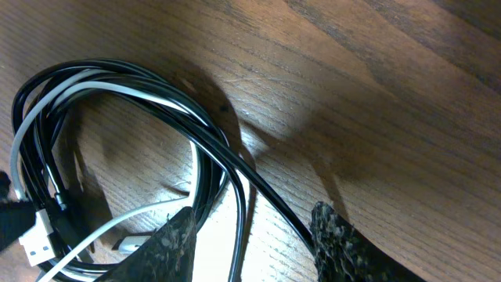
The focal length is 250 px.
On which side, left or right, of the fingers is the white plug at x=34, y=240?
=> left
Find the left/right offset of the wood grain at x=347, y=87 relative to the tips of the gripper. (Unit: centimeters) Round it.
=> right: 4cm
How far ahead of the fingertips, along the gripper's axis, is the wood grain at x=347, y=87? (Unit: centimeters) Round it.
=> ~4cm
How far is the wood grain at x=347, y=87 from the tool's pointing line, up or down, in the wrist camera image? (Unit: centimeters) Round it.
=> up: 5cm
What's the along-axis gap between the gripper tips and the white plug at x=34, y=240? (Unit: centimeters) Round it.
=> ~2cm
